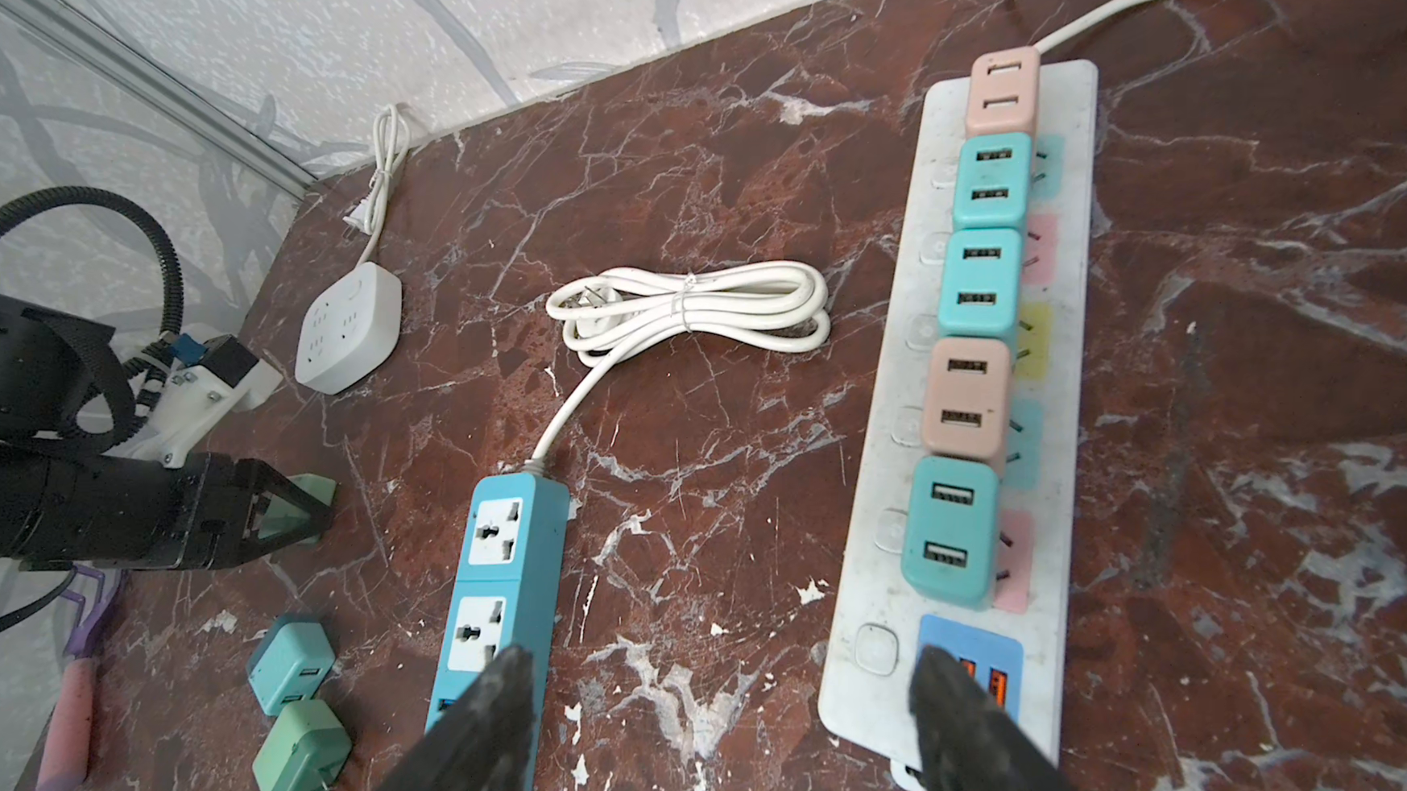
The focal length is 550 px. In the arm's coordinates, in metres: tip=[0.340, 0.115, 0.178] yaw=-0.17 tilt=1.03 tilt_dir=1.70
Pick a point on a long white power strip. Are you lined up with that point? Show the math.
Long white power strip: pixel (877, 620)
Going straight down, the gripper lands at: (872, 673)
Error right in the picture ≈ 0.004 m
Error up in the picture ≈ 0.017 m
Picture right, in the arm's axes = (cos(yaw), sin(yaw)) = (cos(-0.17), sin(-0.17)) = (0.986, -0.169)
Picture up, in the arm's axes = (-sin(yaw), cos(yaw)) = (0.169, 0.986)
Move = error right × picture right + error up × picture up = 0.004 × (0.986, -0.169) + 0.017 × (0.169, 0.986) = (0.007, 0.016) m
Goal = tip + move = (0.340, 0.115) + (0.007, 0.016) = (0.347, 0.131) m
Length of the move = √(0.007² + 0.016²) = 0.017 m
Lined up (within 0.02 m)? 0.017 < 0.02, so yes
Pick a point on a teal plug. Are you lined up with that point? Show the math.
Teal plug: pixel (953, 506)
Going straight down, the gripper lands at: (872, 673)
Error right in the picture ≈ 0.041 m
Error up in the picture ≈ 0.044 m
Picture right, in the arm's axes = (cos(yaw), sin(yaw)) = (cos(-0.17), sin(-0.17)) = (0.986, -0.169)
Picture up, in the arm's axes = (-sin(yaw), cos(yaw)) = (0.169, 0.986)
Move = error right × picture right + error up × picture up = 0.041 × (0.986, -0.169) + 0.044 × (0.169, 0.986) = (0.048, 0.036) m
Goal = tip + move = (0.340, 0.115) + (0.048, 0.036) = (0.388, 0.151) m
Length of the move = √(0.048² + 0.036²) = 0.060 m
Lined up (within 0.02 m)? 0.060 ≥ 0.02, so no
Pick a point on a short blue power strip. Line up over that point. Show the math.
Short blue power strip: pixel (518, 519)
Going straight down, the gripper lands at: (872, 673)
Error right in the picture ≈ -0.188 m
Error up in the picture ≈ 0.073 m
Picture right, in the arm's axes = (cos(yaw), sin(yaw)) = (cos(-0.17), sin(-0.17)) = (0.986, -0.169)
Picture up, in the arm's axes = (-sin(yaw), cos(yaw)) = (0.169, 0.986)
Move = error right × picture right + error up × picture up = -0.188 × (0.986, -0.169) + 0.073 × (0.169, 0.986) = (-0.173, 0.104) m
Goal = tip + move = (0.340, 0.115) + (-0.173, 0.104) = (0.167, 0.219) m
Length of the move = √((-0.173)² + 0.104²) = 0.202 m
Lined up to begin with (within 0.02 m)? 0.202 ≥ 0.02, so no
